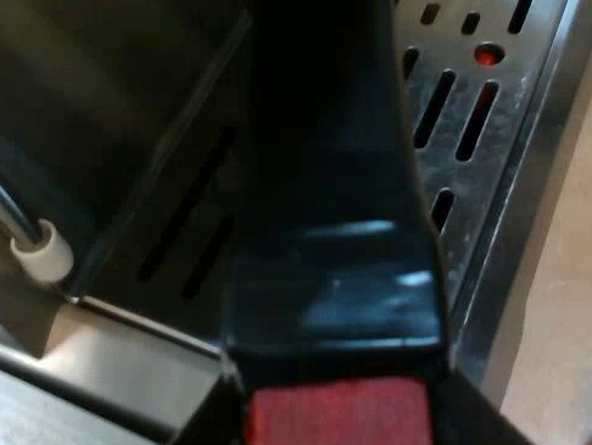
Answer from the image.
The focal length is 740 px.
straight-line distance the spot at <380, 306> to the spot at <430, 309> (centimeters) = 0.6
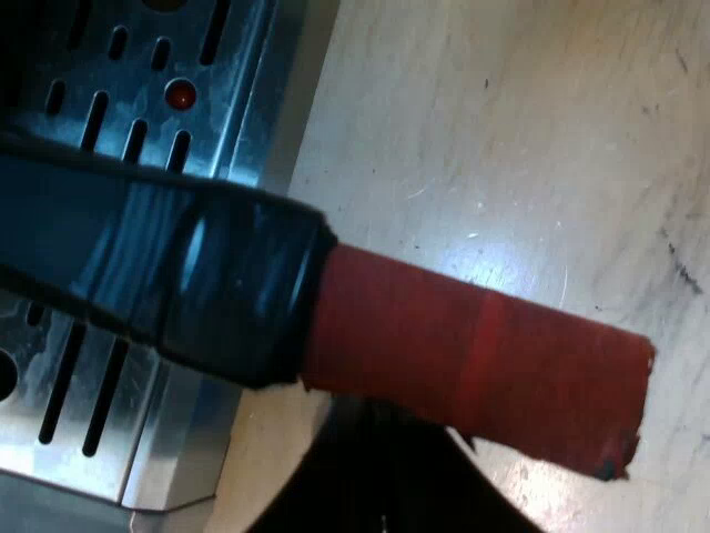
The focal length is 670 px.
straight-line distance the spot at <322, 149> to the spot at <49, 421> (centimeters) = 15.2
